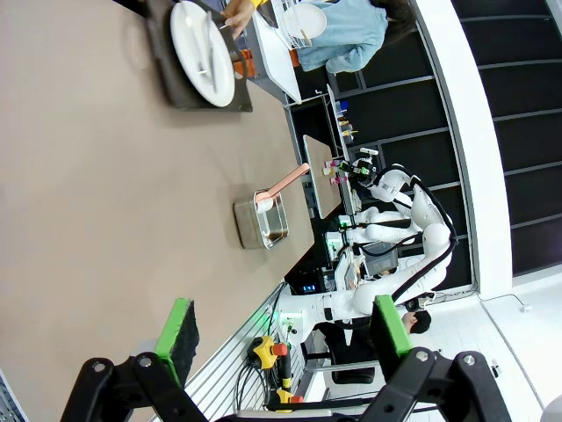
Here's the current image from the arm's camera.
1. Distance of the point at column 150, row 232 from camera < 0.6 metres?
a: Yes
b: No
a
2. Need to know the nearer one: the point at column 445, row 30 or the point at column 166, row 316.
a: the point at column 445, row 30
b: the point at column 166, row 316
b
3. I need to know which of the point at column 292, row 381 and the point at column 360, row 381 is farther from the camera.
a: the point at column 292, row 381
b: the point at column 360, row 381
b
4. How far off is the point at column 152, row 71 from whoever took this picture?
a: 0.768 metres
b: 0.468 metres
b
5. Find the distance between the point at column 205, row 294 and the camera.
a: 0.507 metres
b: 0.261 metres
a
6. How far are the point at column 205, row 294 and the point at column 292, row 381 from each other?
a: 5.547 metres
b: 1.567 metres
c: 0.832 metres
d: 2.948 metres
c
